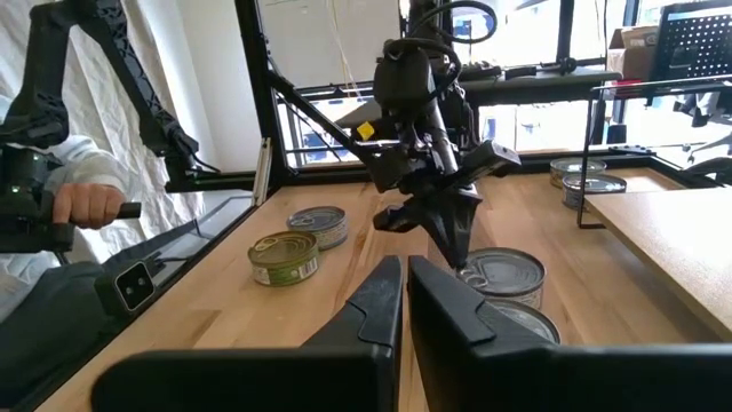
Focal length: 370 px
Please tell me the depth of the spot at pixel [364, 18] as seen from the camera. about 301.4 cm
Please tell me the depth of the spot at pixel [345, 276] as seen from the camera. about 44.7 cm
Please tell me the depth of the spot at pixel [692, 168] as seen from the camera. about 58.9 cm
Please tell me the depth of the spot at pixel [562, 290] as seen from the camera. about 38.1 cm
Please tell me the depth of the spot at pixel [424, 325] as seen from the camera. about 8.5 cm
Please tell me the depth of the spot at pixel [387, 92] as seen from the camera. about 37.7 cm
